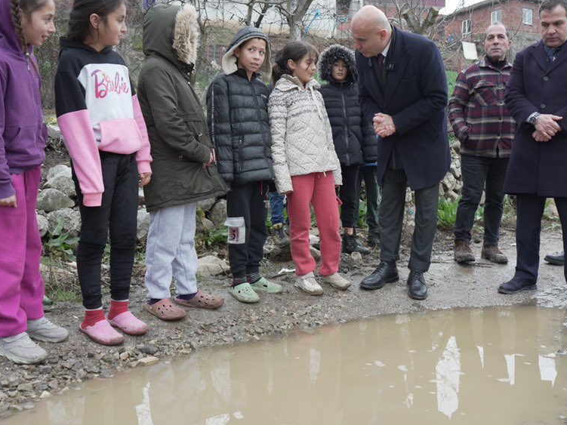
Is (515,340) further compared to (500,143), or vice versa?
(500,143)

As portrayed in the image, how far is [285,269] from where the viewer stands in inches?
200

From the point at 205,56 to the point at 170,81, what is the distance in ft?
18.4

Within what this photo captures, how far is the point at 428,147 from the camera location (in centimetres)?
451

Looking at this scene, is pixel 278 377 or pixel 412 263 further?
pixel 412 263

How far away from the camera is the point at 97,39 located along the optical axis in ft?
11.3

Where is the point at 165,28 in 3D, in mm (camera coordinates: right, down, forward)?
(-752, -1180, 3814)

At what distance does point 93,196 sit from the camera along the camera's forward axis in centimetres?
333

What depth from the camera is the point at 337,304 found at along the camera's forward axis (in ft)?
14.3

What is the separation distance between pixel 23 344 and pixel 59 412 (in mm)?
573

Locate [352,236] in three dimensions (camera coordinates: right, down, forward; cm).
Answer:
(67, 23, 568)

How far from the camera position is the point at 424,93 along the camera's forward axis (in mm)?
4383

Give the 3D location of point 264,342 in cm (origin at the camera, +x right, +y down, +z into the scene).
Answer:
(-12, 81, 369)

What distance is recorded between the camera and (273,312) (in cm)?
415

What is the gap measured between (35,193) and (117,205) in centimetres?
44

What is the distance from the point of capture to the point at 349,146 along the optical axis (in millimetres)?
5432

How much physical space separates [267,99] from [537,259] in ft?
8.27

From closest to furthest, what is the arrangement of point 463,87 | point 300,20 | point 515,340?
point 515,340 → point 463,87 → point 300,20

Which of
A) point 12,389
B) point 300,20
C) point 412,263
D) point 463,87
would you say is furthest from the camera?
point 300,20

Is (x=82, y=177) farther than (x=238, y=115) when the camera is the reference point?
No

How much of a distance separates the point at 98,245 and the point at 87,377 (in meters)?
0.75

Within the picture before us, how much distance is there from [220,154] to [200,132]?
263 mm

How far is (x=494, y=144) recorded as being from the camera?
5.38 m
